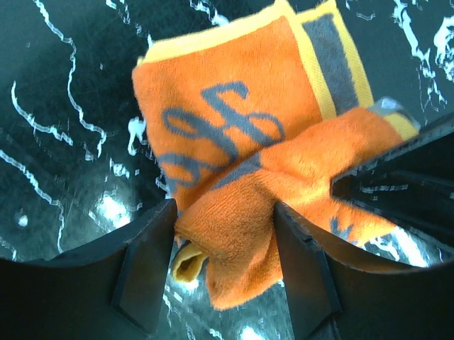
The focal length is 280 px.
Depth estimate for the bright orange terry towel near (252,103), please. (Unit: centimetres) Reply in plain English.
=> 15.8 cm, roughly.
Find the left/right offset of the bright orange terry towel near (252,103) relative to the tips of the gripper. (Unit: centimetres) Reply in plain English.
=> Looks like 1.6 cm to the right.
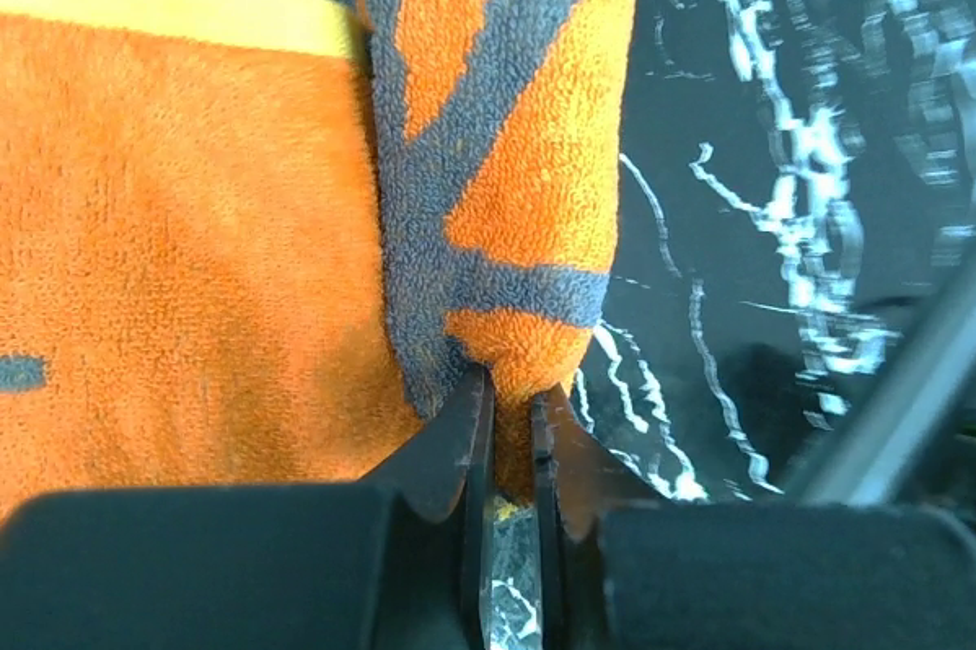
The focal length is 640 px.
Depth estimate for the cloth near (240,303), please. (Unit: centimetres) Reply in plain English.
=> 13.0 cm, roughly.
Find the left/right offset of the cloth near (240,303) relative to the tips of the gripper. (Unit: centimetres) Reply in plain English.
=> Looks like 5.7 cm to the left.
